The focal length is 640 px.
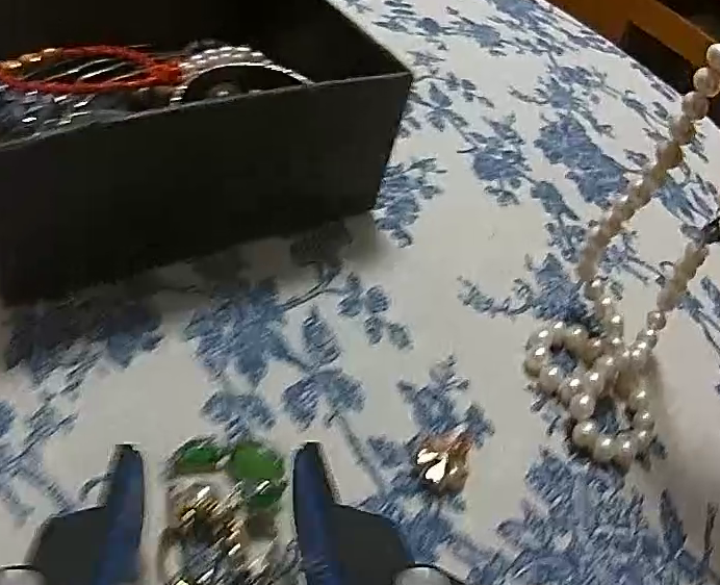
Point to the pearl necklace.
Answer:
[592,253]

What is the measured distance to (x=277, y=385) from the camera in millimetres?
169

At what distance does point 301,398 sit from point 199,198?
0.202 ft

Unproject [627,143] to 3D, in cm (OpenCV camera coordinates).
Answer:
(14.6, -7.8, 31.4)

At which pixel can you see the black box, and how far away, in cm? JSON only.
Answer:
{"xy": [181, 137], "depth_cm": 15.2}

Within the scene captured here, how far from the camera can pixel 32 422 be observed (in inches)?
5.62

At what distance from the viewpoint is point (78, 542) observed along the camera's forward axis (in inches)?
3.32

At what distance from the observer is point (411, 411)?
174mm

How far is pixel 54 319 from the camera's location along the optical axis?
0.165 meters

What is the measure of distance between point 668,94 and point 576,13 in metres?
1.047

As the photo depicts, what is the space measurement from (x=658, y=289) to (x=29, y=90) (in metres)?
0.245

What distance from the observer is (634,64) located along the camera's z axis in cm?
40.1

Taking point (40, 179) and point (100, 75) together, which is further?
point (100, 75)

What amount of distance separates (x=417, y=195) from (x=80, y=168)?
131mm

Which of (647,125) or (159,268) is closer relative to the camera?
(159,268)

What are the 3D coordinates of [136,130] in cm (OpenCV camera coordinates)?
(-5.2, -3.9, 14.3)

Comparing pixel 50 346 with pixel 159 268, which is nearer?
pixel 50 346

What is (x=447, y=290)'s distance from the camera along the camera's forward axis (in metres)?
0.208

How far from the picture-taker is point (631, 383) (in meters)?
0.195
